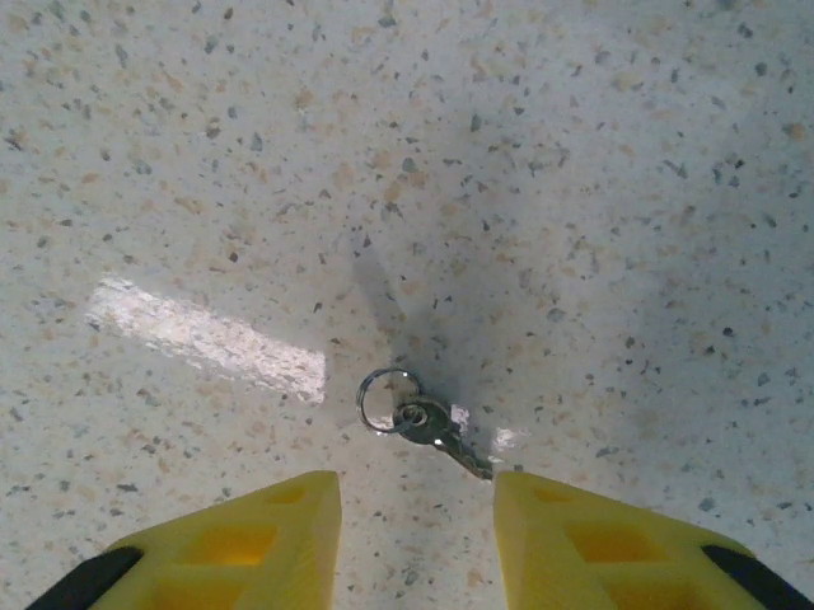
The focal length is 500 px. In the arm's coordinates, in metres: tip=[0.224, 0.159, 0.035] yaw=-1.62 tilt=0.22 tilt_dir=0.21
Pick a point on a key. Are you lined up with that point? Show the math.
Key: pixel (433, 423)
Where the gripper would land: (421, 431)
Offset right in the picture ≈ 0.002 m
Offset up in the picture ≈ 0.001 m
Picture right, in the arm's axes = (cos(yaw), sin(yaw)) = (cos(-1.62), sin(-1.62)) = (-0.049, -0.999)
Picture up, in the arm's axes = (-sin(yaw), cos(yaw)) = (0.999, -0.049)
Move = offset right × picture right + offset up × picture up = 0.002 × (-0.049, -0.999) + 0.001 × (0.999, -0.049) = (0.001, -0.002) m
New position = tip + move = (0.224, 0.159) + (0.001, -0.002) = (0.225, 0.157) m
Length of the move = √(0.001² + (-0.002)²) = 0.002 m
Lined up (within 0.02 m)? 0.002 < 0.02, so yes
